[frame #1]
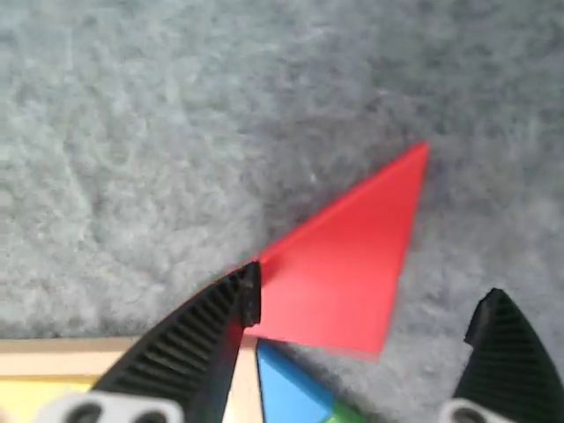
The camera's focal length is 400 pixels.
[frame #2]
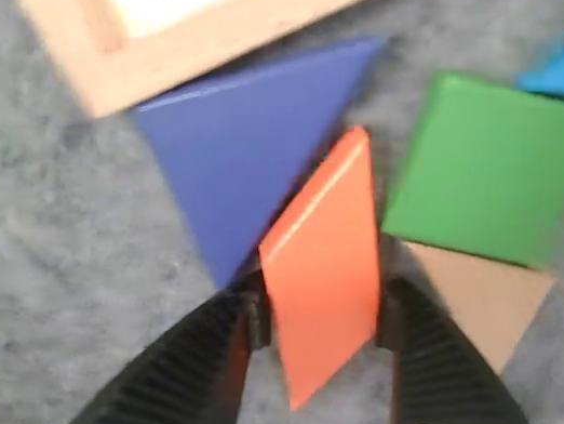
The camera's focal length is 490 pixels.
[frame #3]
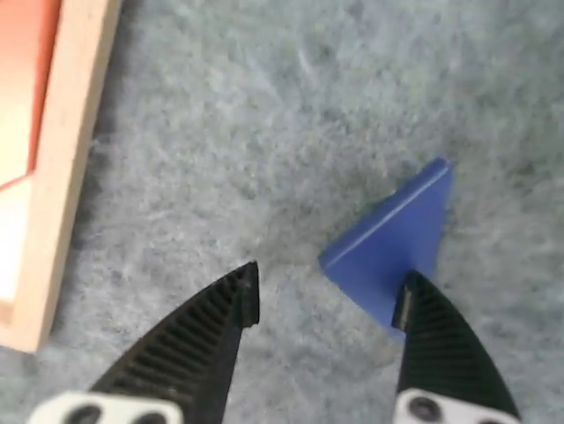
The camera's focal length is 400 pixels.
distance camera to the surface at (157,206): 120 millimetres.
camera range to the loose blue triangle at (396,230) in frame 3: 115 millimetres.
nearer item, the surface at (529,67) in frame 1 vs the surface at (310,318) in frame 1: The surface at (529,67) in frame 1.
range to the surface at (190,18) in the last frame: 99 millimetres.
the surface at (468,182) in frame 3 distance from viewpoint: 116 millimetres.
